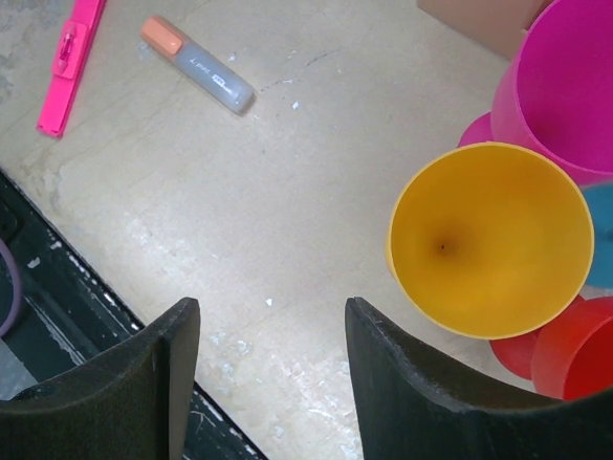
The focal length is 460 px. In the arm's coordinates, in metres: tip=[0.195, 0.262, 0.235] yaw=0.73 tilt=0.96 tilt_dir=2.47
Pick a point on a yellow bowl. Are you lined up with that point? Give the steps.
Yellow bowl: at (488, 246)
Where the gripper would land, going straight down: (340, 288)
Offset right in the picture ≈ 0.096 m
Offset up in the picture ≈ 0.027 m
Picture right, in the arm's axes = (cos(yaw), sin(yaw)) = (cos(0.73), sin(0.73)) = (0.745, 0.667)
Picture up, in the arm's axes = (-sin(yaw), cos(yaw)) = (-0.667, 0.745)
Move = offset right * picture right + offset up * picture up = 0.096 * (0.745, 0.667) + 0.027 * (-0.667, 0.745) = (0.054, 0.084) m
Target = tip + move = (0.195, 0.262) + (0.054, 0.084) = (0.249, 0.346) m
Distance to move = sqrt(0.054^2 + 0.084^2) = 0.100 m
Lined up (within 0.02 m)? 0.100 >= 0.02, so no
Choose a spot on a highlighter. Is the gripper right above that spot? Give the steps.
Highlighter: at (165, 37)
Where the gripper would land, going straight down: (340, 288)
Offset right in the picture ≈ -0.144 m
Offset up in the picture ≈ 0.214 m
Picture right, in the arm's axes = (cos(yaw), sin(yaw)) = (cos(0.73), sin(0.73)) = (0.745, 0.667)
Picture up, in the arm's axes = (-sin(yaw), cos(yaw)) = (-0.667, 0.745)
Move = offset right * picture right + offset up * picture up = -0.144 * (0.745, 0.667) + 0.214 * (-0.667, 0.745) = (-0.250, 0.063) m
Target = tip + move = (0.195, 0.262) + (-0.250, 0.063) = (-0.055, 0.325) m
Distance to move = sqrt((-0.250)^2 + 0.063^2) = 0.258 m
Lined up (within 0.02 m)? 0.258 >= 0.02, so no
